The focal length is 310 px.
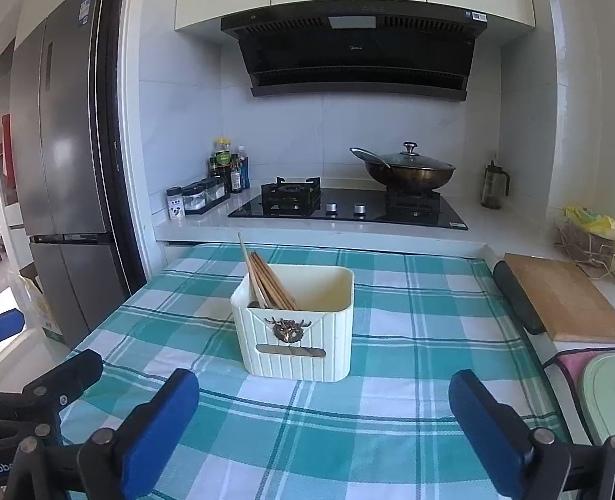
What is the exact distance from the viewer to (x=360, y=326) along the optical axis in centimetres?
52.4

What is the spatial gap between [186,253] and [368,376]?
2.145 feet

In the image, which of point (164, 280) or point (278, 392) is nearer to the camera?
point (278, 392)

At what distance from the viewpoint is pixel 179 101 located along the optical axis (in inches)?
38.99

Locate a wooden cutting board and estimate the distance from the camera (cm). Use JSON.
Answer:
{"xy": [566, 299], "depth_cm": 41.7}

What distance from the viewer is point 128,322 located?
54.6cm

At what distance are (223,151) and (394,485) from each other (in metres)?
1.295

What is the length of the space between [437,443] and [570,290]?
434 millimetres

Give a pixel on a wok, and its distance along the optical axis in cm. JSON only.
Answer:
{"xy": [401, 174], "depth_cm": 88.7}

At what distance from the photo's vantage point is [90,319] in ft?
3.838

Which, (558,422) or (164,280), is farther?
(164,280)

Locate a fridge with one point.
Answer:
[64, 185]

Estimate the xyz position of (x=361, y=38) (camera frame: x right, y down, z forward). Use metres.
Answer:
(0.182, -0.778, 0.914)

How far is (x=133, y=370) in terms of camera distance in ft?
1.386

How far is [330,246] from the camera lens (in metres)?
0.830

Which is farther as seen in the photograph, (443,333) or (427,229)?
(427,229)

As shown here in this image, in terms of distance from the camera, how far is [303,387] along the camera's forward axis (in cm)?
39.9

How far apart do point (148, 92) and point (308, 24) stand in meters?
0.582

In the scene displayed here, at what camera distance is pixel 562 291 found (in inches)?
17.43

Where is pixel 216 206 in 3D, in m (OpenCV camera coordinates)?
(-0.343, -0.168, 1.113)
